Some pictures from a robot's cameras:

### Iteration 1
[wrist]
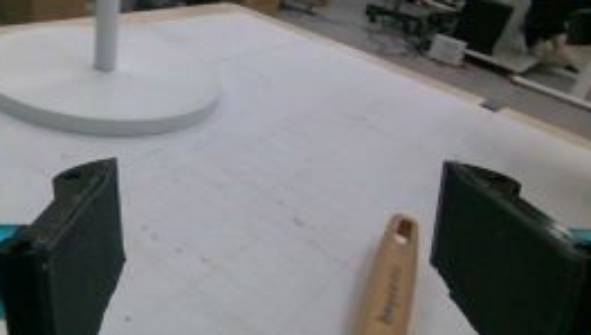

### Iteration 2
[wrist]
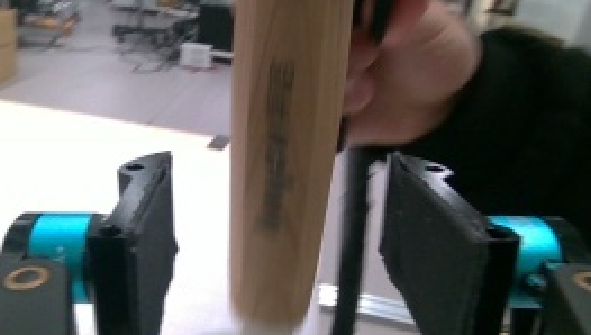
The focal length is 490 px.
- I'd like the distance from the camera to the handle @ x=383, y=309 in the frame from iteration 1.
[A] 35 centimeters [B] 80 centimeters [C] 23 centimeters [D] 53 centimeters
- C
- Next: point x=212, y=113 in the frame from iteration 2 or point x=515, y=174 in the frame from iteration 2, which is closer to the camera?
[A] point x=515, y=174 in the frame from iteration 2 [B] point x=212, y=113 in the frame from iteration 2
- A
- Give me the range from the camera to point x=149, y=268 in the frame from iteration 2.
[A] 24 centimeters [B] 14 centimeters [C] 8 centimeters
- C
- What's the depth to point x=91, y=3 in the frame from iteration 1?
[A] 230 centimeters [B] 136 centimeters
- A
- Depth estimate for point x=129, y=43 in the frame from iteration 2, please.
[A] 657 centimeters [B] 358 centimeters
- B
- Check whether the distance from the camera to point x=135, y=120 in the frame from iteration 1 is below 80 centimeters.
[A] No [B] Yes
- B
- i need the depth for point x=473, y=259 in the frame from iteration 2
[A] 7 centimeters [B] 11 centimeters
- A
